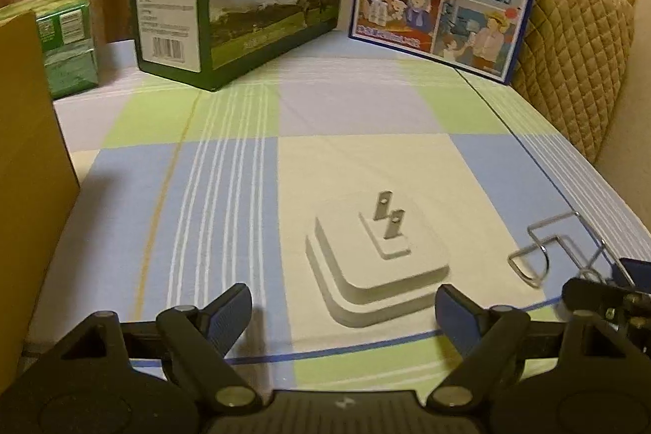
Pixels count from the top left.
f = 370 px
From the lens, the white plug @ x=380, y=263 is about 16.5 cm away.
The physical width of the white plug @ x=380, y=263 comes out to 6.3 cm.
